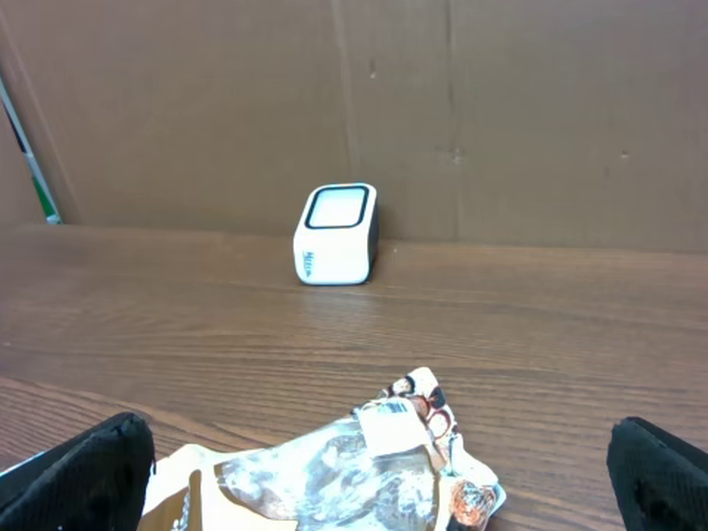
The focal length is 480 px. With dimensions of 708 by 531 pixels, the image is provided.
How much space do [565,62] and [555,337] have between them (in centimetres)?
29.8

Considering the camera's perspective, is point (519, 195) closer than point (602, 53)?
No

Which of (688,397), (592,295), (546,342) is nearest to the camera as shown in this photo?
(688,397)

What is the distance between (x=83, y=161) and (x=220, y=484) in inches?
33.10

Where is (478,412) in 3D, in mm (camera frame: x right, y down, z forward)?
(93, 109, 351)

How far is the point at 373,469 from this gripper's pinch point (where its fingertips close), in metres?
0.210

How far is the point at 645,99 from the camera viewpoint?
48.1cm

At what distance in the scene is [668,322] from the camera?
1.361 feet

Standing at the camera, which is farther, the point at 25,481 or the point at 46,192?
the point at 46,192

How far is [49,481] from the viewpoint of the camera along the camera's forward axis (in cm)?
7.0

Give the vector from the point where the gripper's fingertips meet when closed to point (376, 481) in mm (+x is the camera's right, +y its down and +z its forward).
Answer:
(8, 92, 184)

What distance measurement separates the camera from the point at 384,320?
484mm

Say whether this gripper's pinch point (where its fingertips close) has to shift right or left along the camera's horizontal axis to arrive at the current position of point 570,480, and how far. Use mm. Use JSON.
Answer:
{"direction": "right", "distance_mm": 128}

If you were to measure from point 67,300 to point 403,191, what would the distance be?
0.458 m

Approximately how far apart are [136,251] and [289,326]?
0.395 metres

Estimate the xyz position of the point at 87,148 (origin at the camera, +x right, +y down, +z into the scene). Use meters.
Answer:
(-0.489, -0.217, 0.908)

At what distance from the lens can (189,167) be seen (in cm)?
80.6

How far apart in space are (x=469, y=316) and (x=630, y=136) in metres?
0.270

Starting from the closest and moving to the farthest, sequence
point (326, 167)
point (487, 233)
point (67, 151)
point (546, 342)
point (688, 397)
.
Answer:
point (688, 397)
point (546, 342)
point (487, 233)
point (326, 167)
point (67, 151)

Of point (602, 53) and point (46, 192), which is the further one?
point (46, 192)

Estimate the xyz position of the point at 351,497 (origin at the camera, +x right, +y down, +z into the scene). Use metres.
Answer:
(-0.001, 0.135, 0.278)

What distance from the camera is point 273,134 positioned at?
70.2cm

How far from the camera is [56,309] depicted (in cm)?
61.3

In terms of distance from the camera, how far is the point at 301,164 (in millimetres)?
703

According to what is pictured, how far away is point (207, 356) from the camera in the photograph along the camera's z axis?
0.469 metres

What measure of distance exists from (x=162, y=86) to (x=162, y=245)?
0.247m

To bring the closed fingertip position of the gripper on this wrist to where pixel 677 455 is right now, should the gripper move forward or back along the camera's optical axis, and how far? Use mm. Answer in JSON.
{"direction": "back", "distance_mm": 23}
